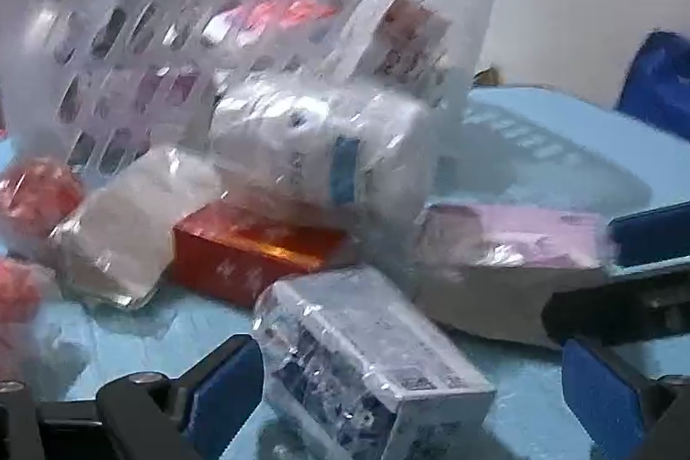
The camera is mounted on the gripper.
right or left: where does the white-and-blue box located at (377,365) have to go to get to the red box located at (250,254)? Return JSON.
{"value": "left"}
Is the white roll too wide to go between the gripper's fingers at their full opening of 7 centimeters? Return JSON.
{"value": false}
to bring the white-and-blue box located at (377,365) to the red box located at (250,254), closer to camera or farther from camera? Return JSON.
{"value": "farther"}
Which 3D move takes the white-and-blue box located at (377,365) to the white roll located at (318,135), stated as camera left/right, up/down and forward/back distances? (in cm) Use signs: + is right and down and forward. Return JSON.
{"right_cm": -2.1, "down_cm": -5.4, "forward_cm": 5.7}
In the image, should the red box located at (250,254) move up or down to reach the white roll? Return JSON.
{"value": "up"}
